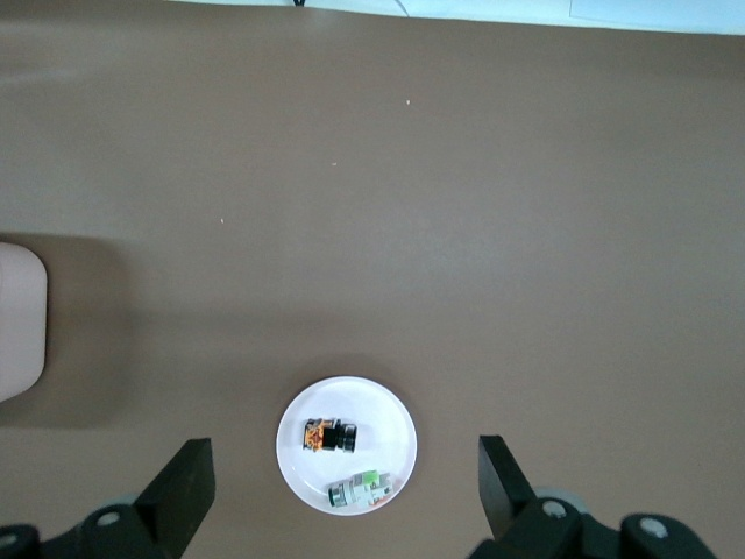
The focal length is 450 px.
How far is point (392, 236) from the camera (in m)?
0.60
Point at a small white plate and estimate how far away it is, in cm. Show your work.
Pixel: (387, 425)
Endpoints: (276, 446), (417, 446)
Size in the image = 417 - 276 = 141 px
Physical size ≈ 18.6 cm
Depth = focal length * physical size / size in the image = 450 * 18.6 / 141 = 59.4 cm
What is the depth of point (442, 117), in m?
0.60
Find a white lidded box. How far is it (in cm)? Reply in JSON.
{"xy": [18, 315], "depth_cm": 52.5}
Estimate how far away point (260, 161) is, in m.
0.60
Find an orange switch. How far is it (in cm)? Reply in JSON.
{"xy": [328, 437], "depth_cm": 57.5}
